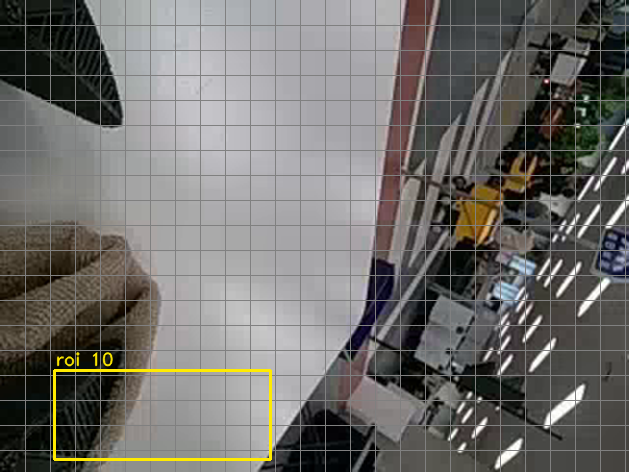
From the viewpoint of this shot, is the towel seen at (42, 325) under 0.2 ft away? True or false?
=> False.
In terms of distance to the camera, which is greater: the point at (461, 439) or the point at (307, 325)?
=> The point at (461, 439) is further away.
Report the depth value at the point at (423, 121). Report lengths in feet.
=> The point at (423, 121) sits about 11.5 ft away.
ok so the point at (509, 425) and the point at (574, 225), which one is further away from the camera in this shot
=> The point at (574, 225) is more distant.
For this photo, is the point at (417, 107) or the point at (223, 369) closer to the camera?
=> The point at (223, 369) is in front.
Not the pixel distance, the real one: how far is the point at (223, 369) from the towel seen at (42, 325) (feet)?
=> It's about 0.9 ft.
